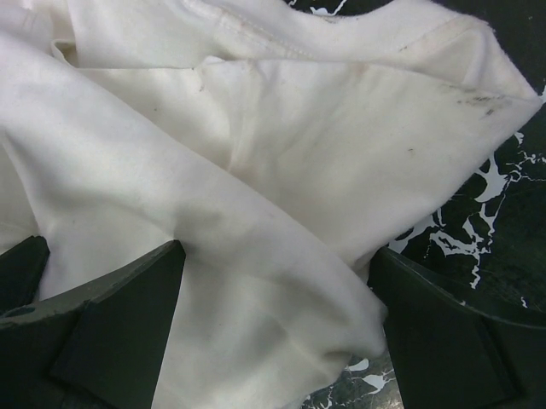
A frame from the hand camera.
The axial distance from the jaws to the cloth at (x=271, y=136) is 3.2 cm.
